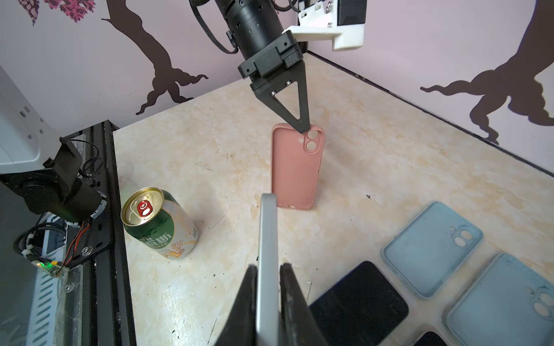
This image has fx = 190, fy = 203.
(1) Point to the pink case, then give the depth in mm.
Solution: (295, 171), 307 mm
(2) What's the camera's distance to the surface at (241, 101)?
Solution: 592 mm
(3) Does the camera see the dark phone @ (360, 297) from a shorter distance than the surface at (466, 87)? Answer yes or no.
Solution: yes
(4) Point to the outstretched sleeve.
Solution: This photo doesn't show any outstretched sleeve.
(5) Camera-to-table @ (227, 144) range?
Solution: 481 mm
